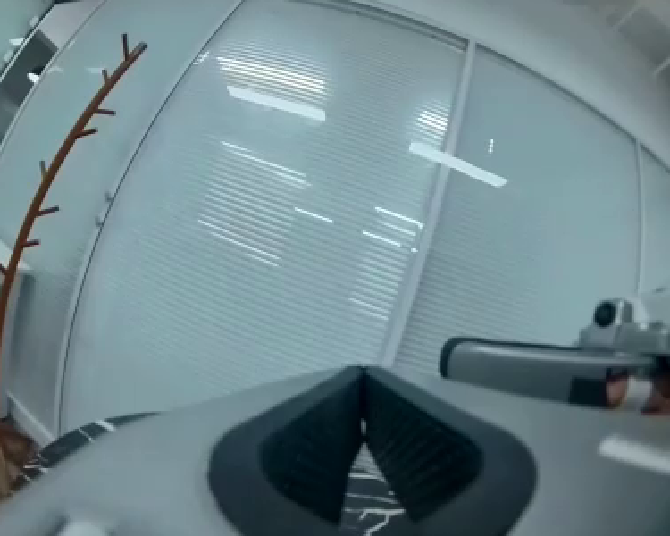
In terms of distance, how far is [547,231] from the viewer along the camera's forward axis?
92.2 centimetres

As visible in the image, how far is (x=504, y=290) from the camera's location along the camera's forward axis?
2.975 ft

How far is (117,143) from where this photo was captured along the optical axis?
2.872 ft

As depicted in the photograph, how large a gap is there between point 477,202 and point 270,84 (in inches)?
37.07

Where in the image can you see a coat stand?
[40,209]

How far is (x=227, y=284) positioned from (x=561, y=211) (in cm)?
135.9

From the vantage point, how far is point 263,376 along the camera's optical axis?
0.861 meters

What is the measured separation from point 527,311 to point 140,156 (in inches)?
64.00

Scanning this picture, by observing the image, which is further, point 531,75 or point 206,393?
point 531,75

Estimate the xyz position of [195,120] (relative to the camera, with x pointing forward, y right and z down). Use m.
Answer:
(0.900, -0.554, -0.564)

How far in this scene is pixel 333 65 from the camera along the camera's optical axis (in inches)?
36.86

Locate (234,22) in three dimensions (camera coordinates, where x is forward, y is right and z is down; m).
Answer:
(0.934, -0.492, -1.143)

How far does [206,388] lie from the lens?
2.774ft

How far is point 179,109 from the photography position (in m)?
0.899

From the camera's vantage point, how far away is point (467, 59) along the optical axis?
3.073ft

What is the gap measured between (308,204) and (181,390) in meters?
0.781
